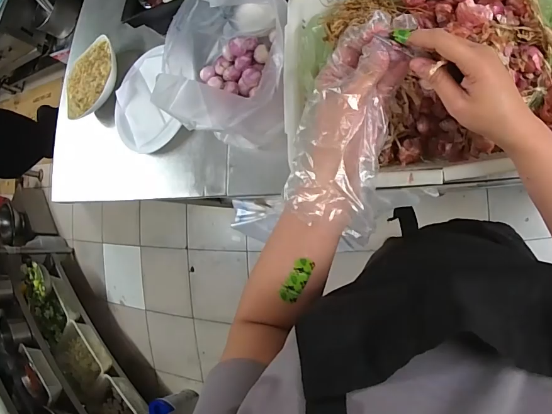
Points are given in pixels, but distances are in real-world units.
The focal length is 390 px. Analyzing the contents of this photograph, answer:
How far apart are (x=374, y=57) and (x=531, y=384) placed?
27.4 centimetres

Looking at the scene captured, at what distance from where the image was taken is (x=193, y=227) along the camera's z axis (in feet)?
5.25

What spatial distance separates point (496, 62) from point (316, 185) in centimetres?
18.4

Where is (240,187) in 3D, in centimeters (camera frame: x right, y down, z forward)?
(-5.1, -2.7, 55.5)

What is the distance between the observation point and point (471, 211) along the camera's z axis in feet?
3.79

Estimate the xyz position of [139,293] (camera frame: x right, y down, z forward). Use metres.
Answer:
(-0.665, 0.409, 1.731)

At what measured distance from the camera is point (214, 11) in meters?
0.49

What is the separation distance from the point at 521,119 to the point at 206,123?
0.34 metres

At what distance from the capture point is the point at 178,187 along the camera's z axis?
605 mm

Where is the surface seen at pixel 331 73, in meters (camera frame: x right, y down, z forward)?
(0.047, -0.120, 0.332)

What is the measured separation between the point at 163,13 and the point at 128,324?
158.6 centimetres

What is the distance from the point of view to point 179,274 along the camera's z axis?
1.63m

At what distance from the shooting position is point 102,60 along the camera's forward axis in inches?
25.39

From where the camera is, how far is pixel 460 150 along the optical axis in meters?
0.38

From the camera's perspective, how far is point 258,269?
1.311ft

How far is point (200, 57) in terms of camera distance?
1.868 ft
